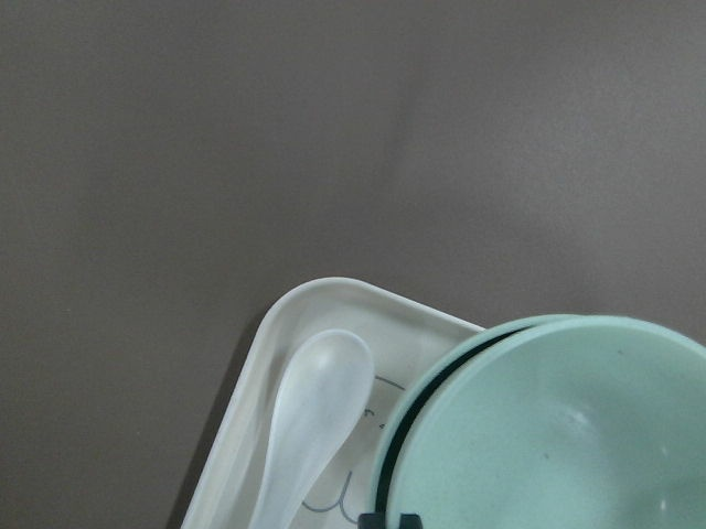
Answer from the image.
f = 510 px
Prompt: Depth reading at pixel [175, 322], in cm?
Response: Roughly 22.1 centimeters.

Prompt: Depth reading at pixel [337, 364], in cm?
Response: Roughly 20.8 centimeters.

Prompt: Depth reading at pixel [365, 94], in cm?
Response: Roughly 23.5 centimeters.

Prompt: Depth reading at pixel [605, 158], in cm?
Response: Roughly 24.5 centimeters.

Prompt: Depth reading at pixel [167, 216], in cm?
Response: Roughly 22.3 centimeters.

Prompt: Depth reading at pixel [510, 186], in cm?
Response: Roughly 24.0 centimeters.

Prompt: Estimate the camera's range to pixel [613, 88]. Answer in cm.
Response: Roughly 24.8 centimeters.

